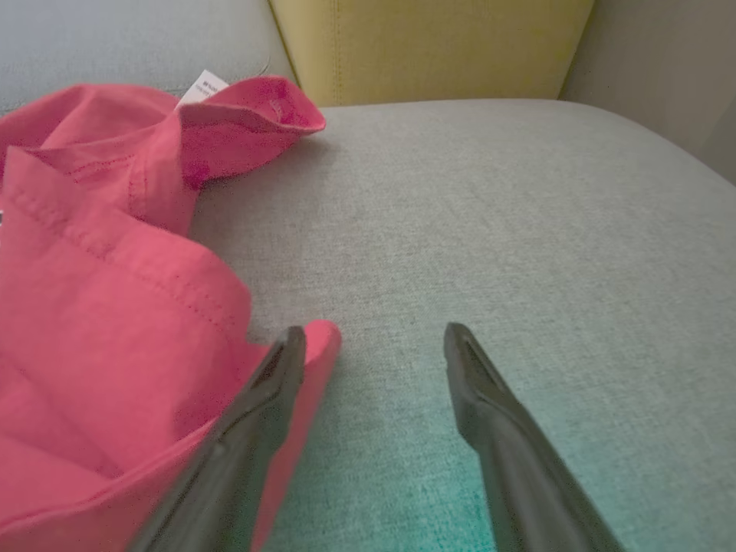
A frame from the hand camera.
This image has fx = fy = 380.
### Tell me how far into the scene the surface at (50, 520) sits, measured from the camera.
0.07 m

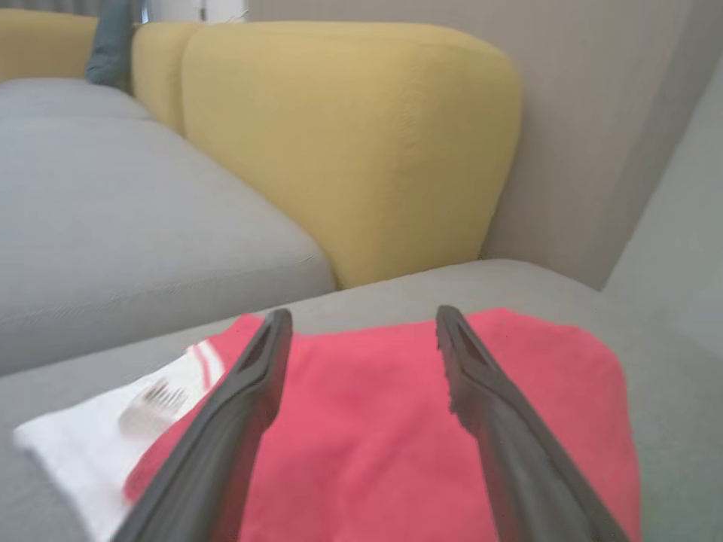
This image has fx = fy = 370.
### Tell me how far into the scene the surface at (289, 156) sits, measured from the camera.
0.74 m

